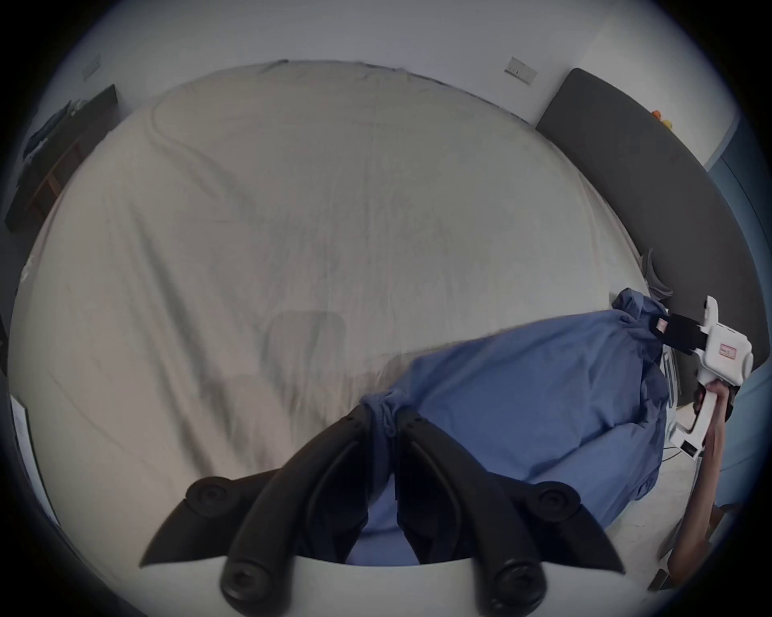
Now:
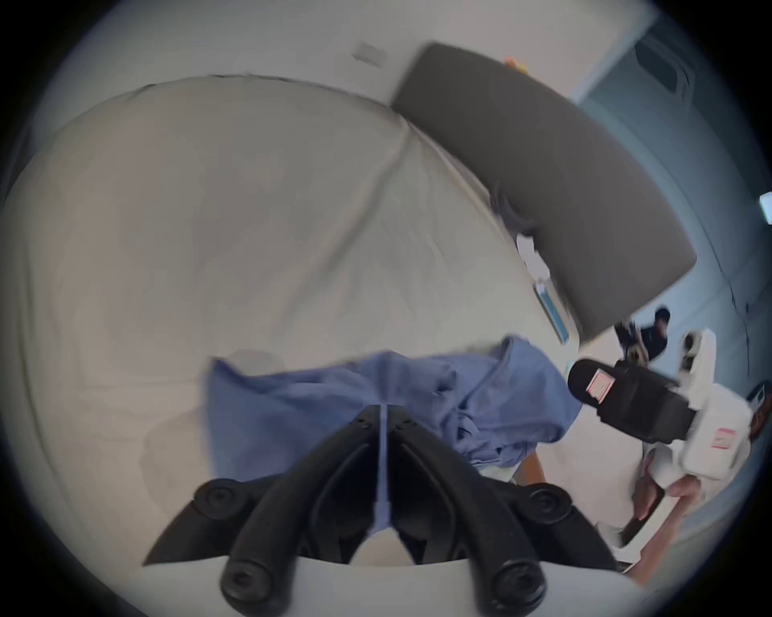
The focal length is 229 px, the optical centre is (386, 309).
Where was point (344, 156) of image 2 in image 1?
[567, 210]
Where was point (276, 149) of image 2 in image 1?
[527, 195]
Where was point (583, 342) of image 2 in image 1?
[679, 406]
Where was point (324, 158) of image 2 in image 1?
[561, 214]
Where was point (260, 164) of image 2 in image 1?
[532, 219]
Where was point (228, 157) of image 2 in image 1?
[499, 198]
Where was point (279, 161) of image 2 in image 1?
[540, 216]
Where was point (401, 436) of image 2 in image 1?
on the gripper
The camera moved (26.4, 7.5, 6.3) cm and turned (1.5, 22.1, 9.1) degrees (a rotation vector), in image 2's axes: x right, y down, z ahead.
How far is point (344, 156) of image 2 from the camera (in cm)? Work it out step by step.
In image 1: (567, 210)
Lens distortion: too large to triangulate
Depth: about 39.2 cm
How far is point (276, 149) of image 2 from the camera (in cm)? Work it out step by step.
In image 1: (527, 195)
Lens distortion: too large to triangulate
Depth: about 30.7 cm
